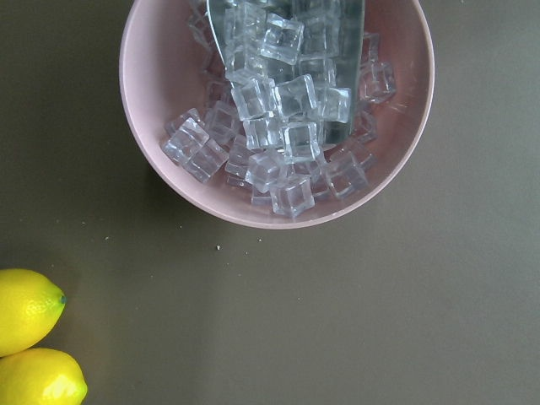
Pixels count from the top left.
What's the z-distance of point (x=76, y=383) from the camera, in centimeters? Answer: 31.0
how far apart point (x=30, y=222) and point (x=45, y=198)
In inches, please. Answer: 1.0
